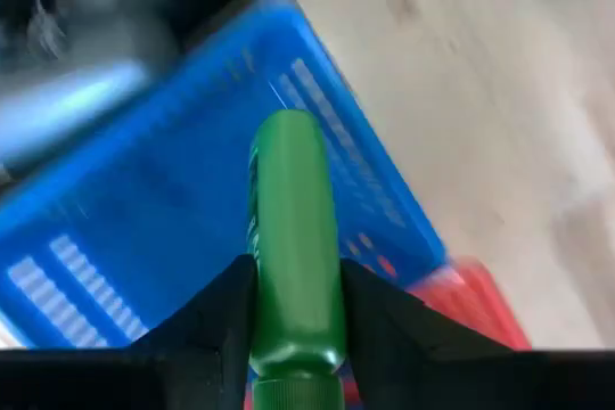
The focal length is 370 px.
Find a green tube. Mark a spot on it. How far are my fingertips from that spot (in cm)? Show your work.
Where the fingertips would meet: at (296, 272), depth ≈ 11.0 cm
Green tube: at (290, 228), depth ≈ 10.0 cm
Ahead = object depth - fingertip depth = 10.0 - 11.0 = -1.0 cm
Right of the fingertips ≈ -0.2 cm
Down from the fingertips ≈ -1.4 cm
Straight-line distance = √(ahead² + right² + down²) = √((-1.0)² + (-0.2)² + (-1.4)²) = 1.7 cm
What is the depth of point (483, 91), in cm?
17.4
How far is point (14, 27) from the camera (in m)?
0.11
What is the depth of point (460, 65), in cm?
17.1
